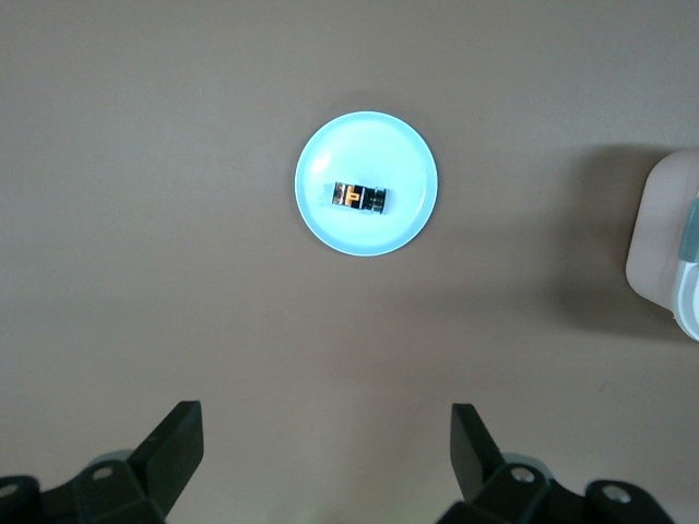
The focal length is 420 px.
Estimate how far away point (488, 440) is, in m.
0.124
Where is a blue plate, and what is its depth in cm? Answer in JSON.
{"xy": [369, 150], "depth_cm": 55.6}
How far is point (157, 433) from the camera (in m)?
0.125
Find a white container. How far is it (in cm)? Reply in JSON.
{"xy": [663, 253], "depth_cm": 48.5}
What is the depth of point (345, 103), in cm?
55.1
